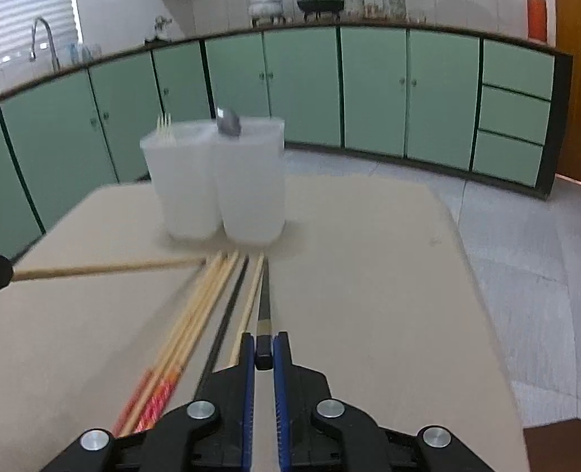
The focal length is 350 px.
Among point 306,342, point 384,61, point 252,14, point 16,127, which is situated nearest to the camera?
point 306,342

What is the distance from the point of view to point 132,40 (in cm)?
202.1

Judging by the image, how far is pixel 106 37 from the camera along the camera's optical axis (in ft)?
6.024

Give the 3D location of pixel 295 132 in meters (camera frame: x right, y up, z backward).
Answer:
(0.037, 0.636, -2.055)

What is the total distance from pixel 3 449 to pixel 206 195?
0.326m

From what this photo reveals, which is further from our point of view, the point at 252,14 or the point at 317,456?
the point at 252,14

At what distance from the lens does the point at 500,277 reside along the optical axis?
3.403ft

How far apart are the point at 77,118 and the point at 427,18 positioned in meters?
2.075

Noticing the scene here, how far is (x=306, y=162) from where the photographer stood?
6.300ft

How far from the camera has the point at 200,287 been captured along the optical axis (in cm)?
32.2

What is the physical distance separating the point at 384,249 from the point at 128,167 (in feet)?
5.640

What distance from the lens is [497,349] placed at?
235mm

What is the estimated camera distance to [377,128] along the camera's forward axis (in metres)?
1.777

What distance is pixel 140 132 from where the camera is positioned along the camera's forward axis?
5.702 feet

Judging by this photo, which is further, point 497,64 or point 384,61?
point 384,61

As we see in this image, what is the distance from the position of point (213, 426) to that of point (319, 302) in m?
0.237

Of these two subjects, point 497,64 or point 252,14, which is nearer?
point 497,64

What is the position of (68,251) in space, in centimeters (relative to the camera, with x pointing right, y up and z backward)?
(-29.8, -1.8, -39.5)

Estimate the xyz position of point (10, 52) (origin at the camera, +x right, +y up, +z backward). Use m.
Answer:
(-1.585, 1.109, -1.280)

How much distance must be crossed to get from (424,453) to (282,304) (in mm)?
249

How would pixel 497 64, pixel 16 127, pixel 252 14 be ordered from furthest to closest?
1. pixel 252 14
2. pixel 497 64
3. pixel 16 127

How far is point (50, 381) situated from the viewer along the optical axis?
225mm

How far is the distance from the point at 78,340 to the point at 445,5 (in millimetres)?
2338
